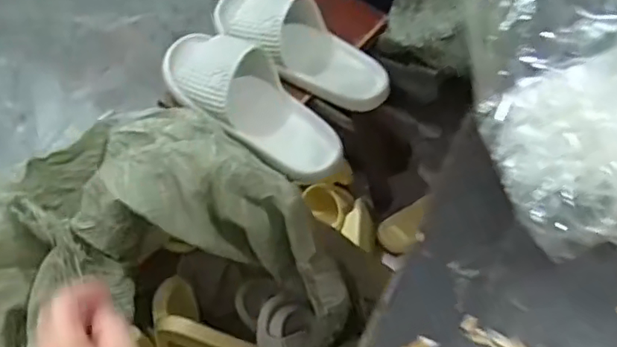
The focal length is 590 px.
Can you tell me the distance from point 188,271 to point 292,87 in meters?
0.39

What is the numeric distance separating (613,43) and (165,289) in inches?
30.82

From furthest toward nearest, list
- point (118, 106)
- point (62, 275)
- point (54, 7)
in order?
point (54, 7), point (118, 106), point (62, 275)

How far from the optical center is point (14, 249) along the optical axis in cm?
82.5

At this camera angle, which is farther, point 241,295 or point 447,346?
point 241,295

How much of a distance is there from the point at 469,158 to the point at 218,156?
14.93 inches

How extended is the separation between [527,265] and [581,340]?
0.136 ft

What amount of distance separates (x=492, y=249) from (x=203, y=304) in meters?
0.80

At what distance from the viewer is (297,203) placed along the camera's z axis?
2.280ft

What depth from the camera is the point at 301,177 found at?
29.49 inches

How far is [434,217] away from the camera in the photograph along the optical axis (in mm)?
306

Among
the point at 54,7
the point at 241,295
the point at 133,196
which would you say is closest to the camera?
the point at 133,196

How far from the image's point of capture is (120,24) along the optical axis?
1761 mm

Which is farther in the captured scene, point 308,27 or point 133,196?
point 308,27

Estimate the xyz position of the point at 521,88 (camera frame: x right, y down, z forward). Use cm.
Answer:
(11.2, -4.5, 31.4)

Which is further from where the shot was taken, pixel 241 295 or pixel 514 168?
pixel 241 295

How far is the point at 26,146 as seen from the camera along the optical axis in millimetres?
1439

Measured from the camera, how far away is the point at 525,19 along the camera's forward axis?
35.3cm

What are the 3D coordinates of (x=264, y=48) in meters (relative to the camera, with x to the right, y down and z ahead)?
(-0.057, -0.164, 0.785)

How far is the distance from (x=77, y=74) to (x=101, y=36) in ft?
0.50

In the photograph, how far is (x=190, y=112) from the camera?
74.5 centimetres

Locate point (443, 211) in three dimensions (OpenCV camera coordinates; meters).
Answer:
(0.069, 0.020, 0.306)

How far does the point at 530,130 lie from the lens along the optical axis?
0.32 meters
